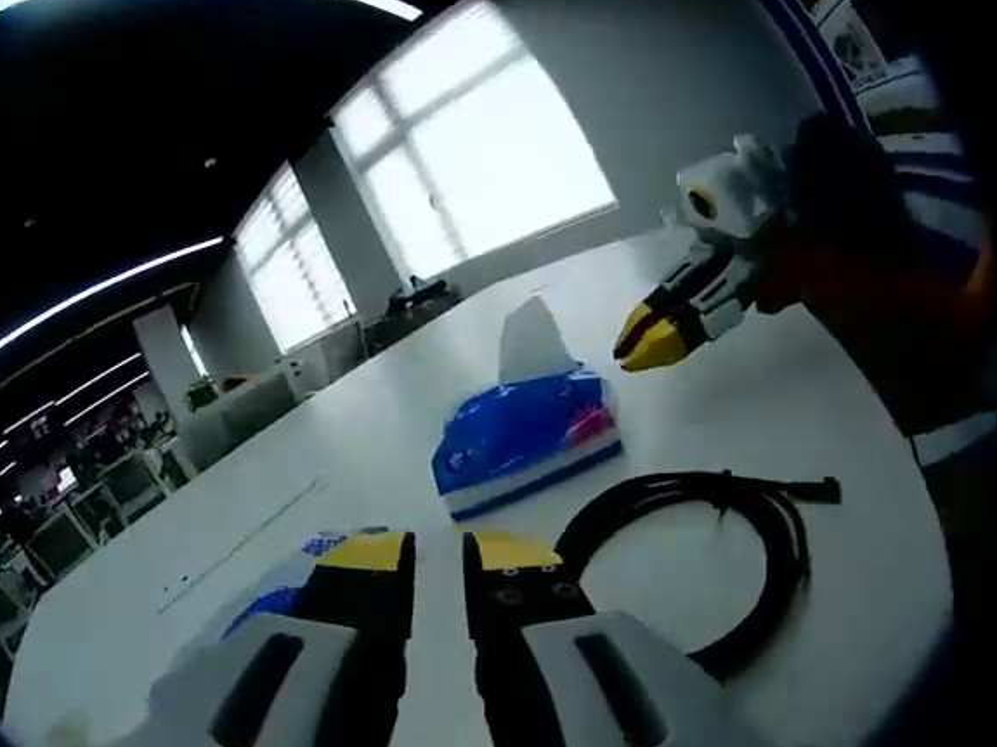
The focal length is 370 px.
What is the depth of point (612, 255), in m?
1.094
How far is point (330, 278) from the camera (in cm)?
348.8
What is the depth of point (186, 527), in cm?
46.5
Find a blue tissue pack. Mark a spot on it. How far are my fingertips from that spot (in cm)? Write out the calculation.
Where the fingertips would meet: at (442, 499), depth ≈ 12.4 cm
Blue tissue pack: at (521, 437), depth ≈ 25.3 cm
Forward = object depth − fingertip depth = 25.3 − 12.4 = 12.9 cm
Right of the fingertips ≈ 5.3 cm
Down from the fingertips ≈ 0.6 cm
Distance = √(forward² + right² + down²) = √(12.9² + 5.3² + 0.6²) = 14.0 cm
